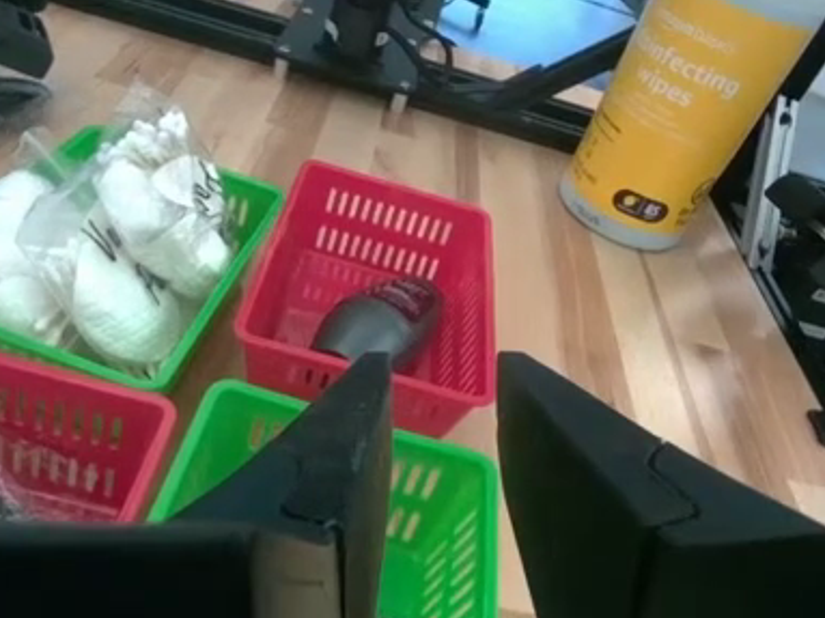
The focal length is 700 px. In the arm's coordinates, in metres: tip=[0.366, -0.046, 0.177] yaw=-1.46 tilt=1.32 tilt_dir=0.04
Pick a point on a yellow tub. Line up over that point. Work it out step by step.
Yellow tub: at (692, 74)
Where the gripper would land: below the image
Offset right in the image ≈ 0.203 m
Offset up in the image ≈ 0.367 m
Image right, in the arm's axes = (cos(yaw), sin(yaw)) = (cos(-1.46), sin(-1.46)) = (0.111, -0.994)
Image up, in the arm's axes = (-sin(yaw), cos(yaw)) = (0.994, 0.111)
Move = offset right * image right + offset up * image up = 0.203 * (0.111, -0.994) + 0.367 * (0.994, 0.111) = (0.387, -0.161) m
Goal = tip + move = (0.366, -0.046) + (0.387, -0.161) = (0.753, -0.207) m
Distance to move = sqrt(0.387^2 + (-0.161)^2) = 0.419 m
Lined up already (within 0.02 m)? 0.419 >= 0.02, so no
